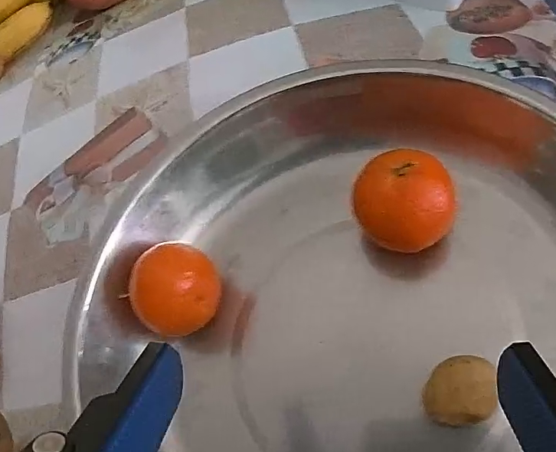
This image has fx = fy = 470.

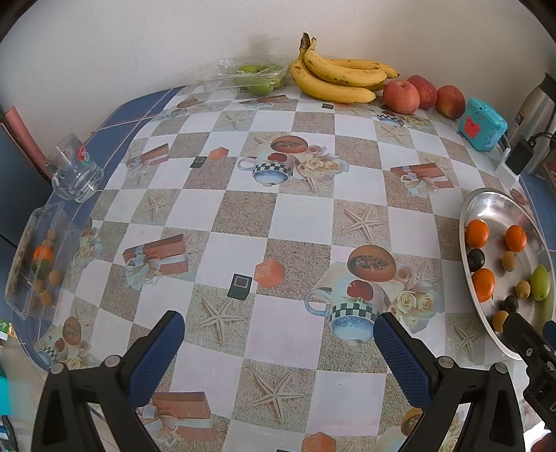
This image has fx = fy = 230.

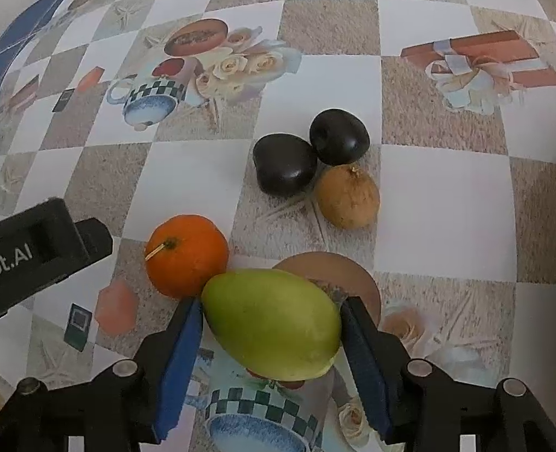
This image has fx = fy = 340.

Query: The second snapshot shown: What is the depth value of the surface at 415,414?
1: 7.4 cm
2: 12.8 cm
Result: 2
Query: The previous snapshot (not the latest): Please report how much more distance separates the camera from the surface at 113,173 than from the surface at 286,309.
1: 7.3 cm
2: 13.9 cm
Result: 2
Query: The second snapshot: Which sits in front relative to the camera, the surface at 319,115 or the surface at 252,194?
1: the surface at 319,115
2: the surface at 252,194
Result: 2
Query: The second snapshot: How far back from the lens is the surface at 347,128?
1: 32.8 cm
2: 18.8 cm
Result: 1
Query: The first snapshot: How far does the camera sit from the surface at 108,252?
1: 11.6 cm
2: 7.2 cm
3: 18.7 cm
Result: 3
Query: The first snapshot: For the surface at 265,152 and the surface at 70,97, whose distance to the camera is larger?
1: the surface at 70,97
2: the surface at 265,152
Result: 1
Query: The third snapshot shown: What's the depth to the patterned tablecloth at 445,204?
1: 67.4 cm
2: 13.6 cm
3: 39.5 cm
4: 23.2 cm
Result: 2
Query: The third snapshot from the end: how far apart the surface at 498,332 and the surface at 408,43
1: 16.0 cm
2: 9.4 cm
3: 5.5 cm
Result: 1
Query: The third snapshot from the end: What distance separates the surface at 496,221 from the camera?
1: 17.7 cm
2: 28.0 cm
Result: 1
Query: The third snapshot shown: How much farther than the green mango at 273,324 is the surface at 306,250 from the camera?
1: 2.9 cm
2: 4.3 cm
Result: 2
